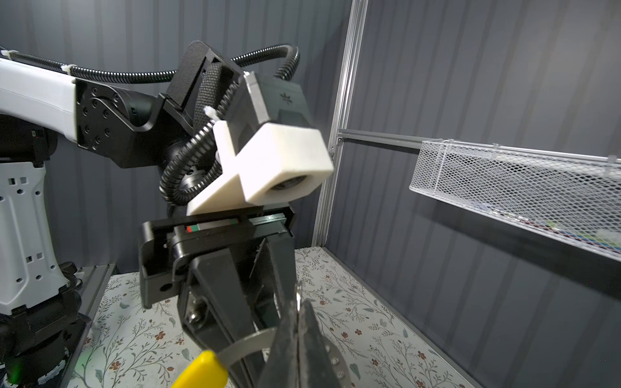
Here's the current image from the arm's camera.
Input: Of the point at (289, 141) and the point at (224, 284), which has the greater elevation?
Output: The point at (289, 141).
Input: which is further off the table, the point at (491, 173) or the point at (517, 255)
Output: The point at (491, 173).
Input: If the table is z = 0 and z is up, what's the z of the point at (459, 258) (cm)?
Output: Approximately 21.4 cm.
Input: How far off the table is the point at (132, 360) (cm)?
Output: Approximately 0.0 cm.
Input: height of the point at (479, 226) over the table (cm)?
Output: Approximately 29.8 cm.
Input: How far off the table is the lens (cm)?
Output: Approximately 42.9 cm.
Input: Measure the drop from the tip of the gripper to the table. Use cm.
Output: Approximately 35.9 cm.
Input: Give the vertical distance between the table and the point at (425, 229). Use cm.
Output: Approximately 24.4 cm.
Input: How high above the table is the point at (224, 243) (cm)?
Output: Approximately 36.5 cm.
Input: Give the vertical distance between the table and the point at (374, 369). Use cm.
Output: Approximately 0.0 cm.
